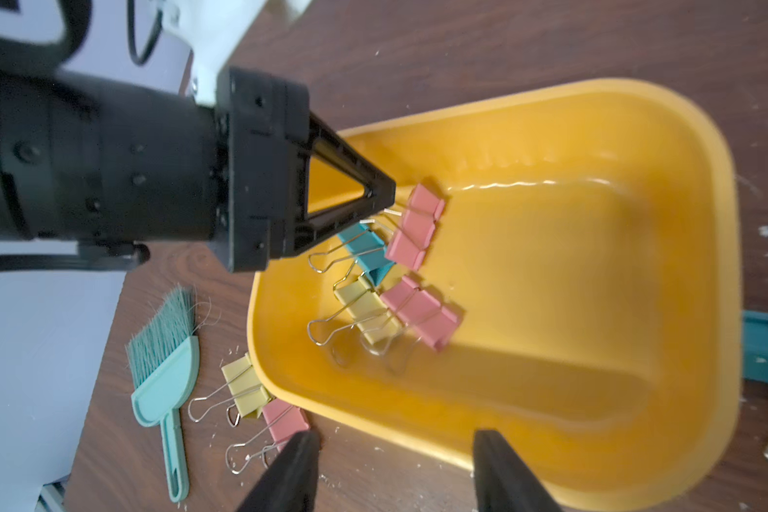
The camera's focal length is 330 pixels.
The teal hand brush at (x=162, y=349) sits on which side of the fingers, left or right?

left

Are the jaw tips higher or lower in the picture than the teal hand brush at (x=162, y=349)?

lower

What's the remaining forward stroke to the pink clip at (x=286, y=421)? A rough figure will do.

~12 centimetres

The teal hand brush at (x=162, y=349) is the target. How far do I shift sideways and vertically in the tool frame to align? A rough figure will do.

left 25 centimetres, then down 17 centimetres

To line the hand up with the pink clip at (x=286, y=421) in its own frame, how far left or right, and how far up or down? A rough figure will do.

left 8 centimetres, then down 13 centimetres

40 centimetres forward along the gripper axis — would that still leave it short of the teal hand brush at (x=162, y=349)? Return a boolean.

false

